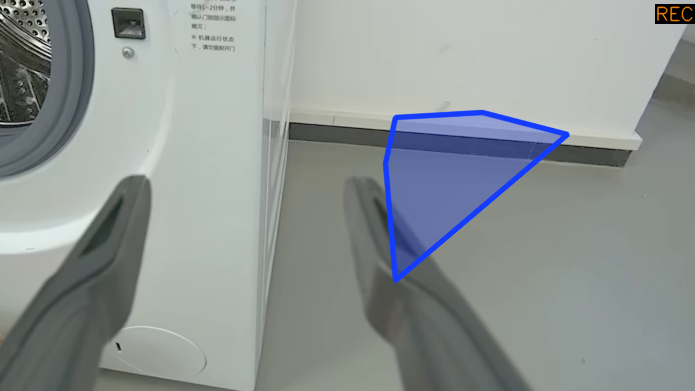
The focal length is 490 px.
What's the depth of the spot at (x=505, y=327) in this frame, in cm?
78.2 centimetres

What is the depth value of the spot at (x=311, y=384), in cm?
66.1 centimetres

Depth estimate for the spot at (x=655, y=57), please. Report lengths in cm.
98.4 centimetres

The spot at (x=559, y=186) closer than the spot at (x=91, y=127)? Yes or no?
no

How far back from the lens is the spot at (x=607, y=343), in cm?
78.9 centimetres

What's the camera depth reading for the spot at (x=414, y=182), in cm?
102.2 centimetres

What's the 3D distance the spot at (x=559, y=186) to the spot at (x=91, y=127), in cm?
92.4 centimetres

